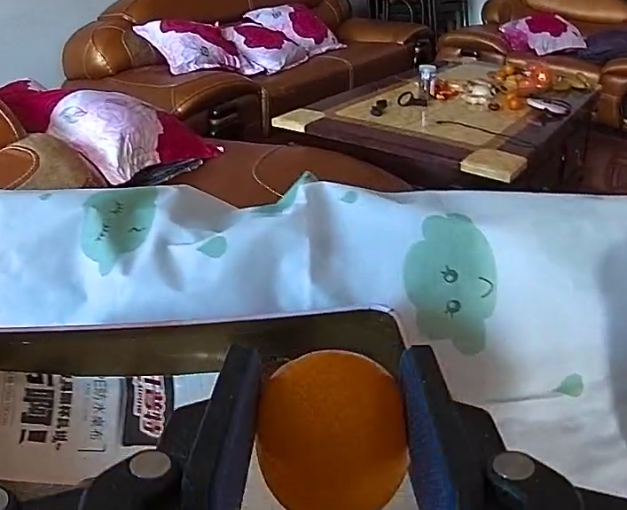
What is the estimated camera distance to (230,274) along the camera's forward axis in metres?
0.249

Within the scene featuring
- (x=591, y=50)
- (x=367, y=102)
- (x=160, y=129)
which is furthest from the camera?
(x=591, y=50)

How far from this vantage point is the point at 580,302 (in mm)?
233

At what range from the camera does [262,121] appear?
7.467ft

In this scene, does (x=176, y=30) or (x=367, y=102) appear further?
(x=176, y=30)

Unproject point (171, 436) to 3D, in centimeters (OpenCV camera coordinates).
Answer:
(-2.5, 3.3, 9.1)

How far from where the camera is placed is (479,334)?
243 millimetres

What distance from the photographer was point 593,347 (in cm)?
22.8

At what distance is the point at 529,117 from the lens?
64.75 inches

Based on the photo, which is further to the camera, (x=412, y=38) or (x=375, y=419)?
(x=412, y=38)

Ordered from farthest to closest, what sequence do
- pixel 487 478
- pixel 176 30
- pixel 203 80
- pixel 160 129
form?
pixel 176 30 > pixel 203 80 > pixel 160 129 > pixel 487 478

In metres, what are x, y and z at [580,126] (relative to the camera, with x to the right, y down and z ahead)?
(1.034, -0.487, 1.889)

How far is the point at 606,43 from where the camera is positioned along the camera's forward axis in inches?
111.37

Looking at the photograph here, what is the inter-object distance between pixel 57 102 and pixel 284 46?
1563mm

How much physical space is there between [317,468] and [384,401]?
20 mm

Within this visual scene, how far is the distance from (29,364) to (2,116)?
1.094 metres

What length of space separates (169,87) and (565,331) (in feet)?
6.608

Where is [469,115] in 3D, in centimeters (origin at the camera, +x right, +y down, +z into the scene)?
(49.4, -43.7, 163.5)

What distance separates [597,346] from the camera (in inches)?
8.94

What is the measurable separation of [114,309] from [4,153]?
995 mm

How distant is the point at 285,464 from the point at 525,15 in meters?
3.902

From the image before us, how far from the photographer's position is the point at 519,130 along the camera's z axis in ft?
4.987

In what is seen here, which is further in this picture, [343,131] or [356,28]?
[356,28]
